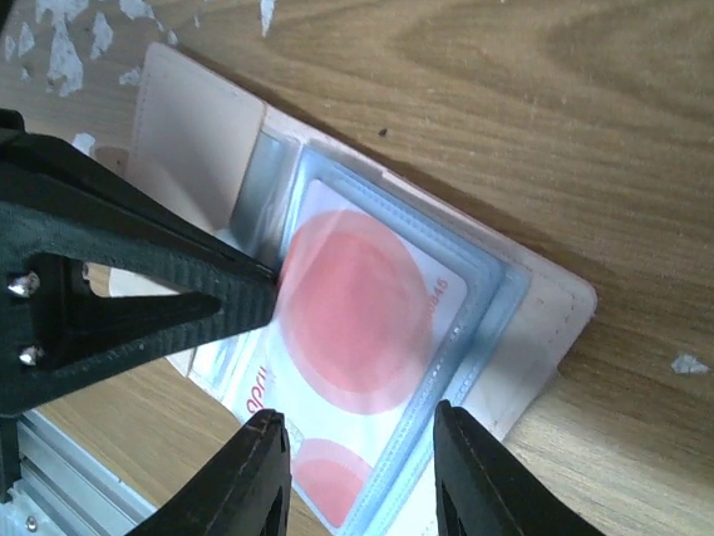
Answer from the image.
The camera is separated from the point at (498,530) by 0.061 m.
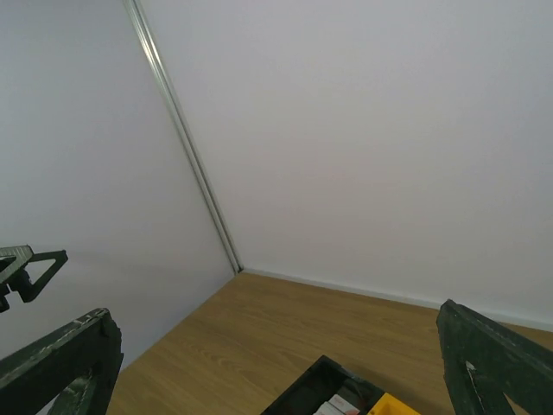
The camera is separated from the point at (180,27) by 0.794 m.
